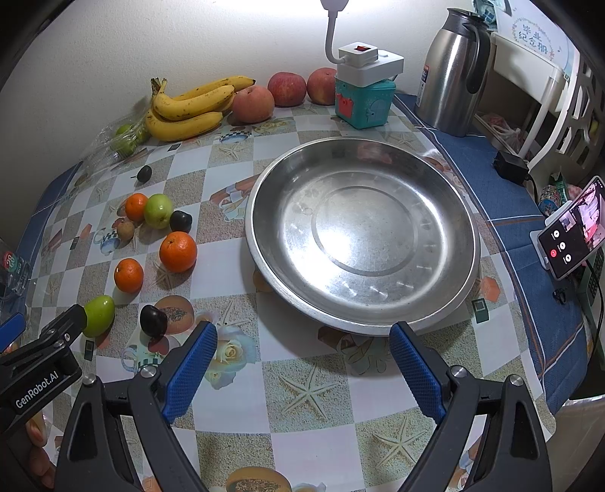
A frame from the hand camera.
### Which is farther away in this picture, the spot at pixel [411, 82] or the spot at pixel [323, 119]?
It's the spot at pixel [411, 82].

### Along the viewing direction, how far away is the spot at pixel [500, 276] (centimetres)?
Looks like 19 centimetres.

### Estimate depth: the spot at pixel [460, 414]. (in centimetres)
Approximately 5 centimetres.

